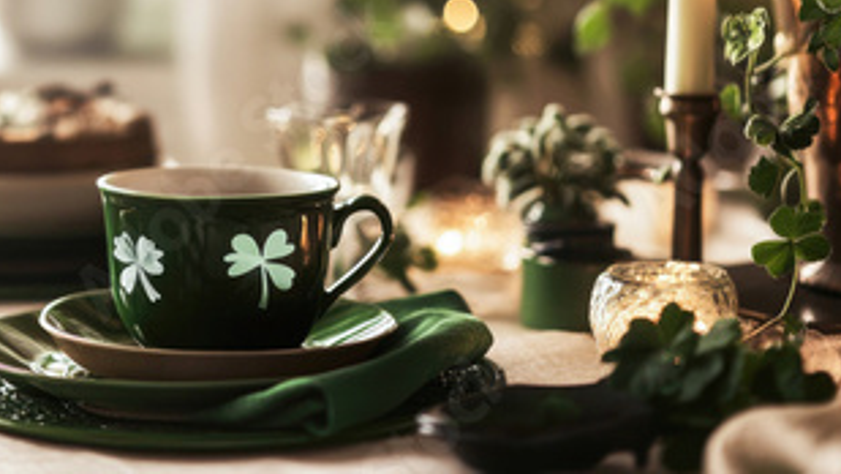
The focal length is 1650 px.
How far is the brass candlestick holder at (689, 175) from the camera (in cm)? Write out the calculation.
Opposite edges: (689, 95), (689, 262)
Actual span ≈ 10.3 cm
Apparent span = 262 − 95 = 167 px
Depth = focal length × actual span / apparent span = 1650 × 10.3 / 167 = 101.8 cm
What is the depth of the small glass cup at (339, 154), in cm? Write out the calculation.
Opposite edges: (264, 118), (407, 118)
Actual span ≈ 9.8 cm
Apparent span = 407 − 264 = 143 px
Depth = focal length × actual span / apparent span = 1650 × 9.8 / 143 = 113.1 cm
